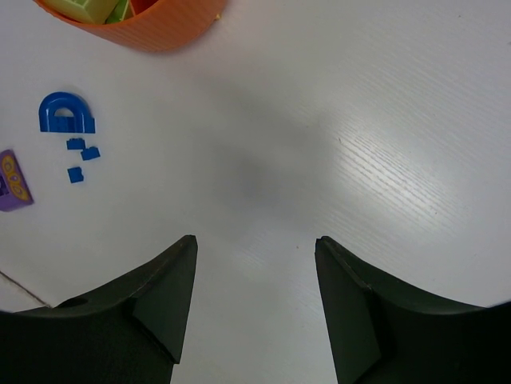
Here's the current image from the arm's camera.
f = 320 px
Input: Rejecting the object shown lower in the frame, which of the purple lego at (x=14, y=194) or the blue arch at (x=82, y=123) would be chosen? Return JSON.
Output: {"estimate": "the blue arch"}
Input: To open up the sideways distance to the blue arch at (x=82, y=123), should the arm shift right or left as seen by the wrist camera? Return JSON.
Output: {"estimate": "right"}
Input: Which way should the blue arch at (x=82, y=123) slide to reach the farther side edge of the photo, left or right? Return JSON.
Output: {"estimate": "right"}
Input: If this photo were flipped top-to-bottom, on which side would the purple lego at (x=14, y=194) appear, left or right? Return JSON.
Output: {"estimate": "left"}
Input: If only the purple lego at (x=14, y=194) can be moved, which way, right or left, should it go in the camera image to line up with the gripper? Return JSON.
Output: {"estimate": "right"}
